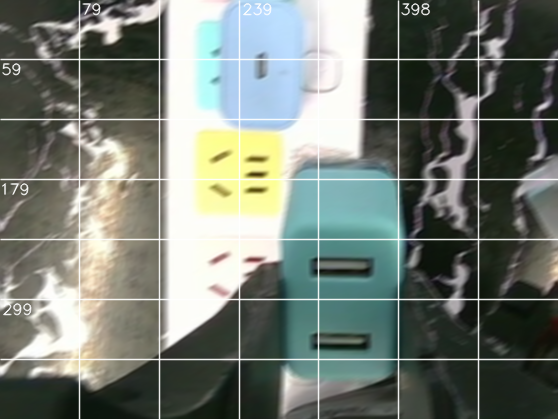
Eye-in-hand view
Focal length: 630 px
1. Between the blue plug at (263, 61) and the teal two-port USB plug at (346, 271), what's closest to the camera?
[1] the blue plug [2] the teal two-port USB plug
2
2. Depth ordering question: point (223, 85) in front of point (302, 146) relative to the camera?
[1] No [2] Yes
2
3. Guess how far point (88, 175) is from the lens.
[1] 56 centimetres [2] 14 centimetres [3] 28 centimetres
3
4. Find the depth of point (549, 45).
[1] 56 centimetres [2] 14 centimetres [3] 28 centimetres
3
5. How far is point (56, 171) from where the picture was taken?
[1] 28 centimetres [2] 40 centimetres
1
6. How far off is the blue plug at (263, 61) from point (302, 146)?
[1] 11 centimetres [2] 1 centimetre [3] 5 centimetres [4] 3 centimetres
3
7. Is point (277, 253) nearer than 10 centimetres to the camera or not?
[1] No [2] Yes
1
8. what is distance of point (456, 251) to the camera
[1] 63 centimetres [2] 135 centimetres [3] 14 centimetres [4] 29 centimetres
4
